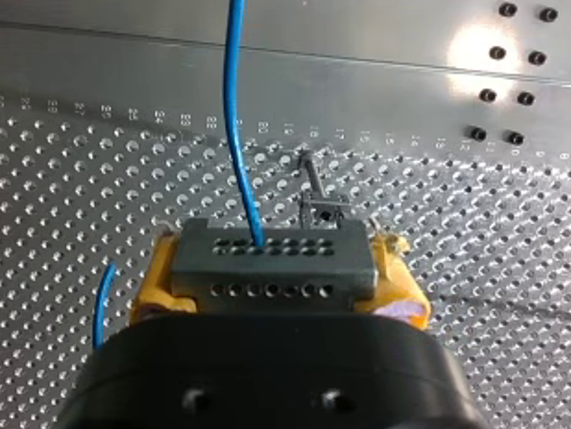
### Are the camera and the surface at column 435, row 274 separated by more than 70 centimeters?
Nope

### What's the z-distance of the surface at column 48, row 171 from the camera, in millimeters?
461

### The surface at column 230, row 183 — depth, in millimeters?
473

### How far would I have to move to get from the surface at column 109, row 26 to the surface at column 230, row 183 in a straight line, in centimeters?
15.2

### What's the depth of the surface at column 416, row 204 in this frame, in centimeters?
48.3

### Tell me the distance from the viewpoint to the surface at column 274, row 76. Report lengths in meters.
0.442

